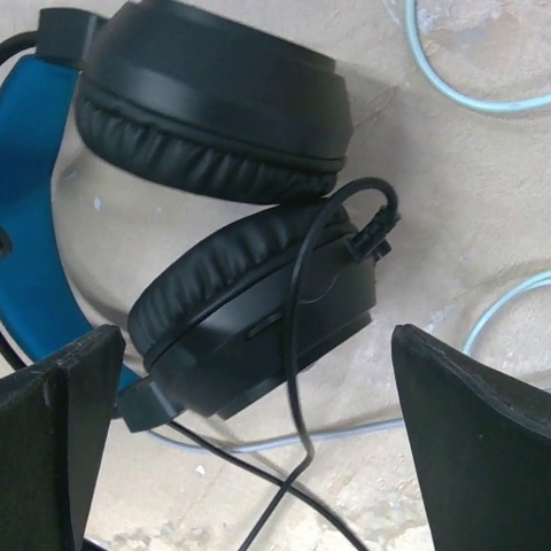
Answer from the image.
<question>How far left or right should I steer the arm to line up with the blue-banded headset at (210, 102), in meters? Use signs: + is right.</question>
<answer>-0.013</answer>
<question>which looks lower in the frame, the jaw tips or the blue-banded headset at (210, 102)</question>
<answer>the jaw tips</answer>
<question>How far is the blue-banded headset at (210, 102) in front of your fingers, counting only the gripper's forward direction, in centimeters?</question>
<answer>5.0</answer>
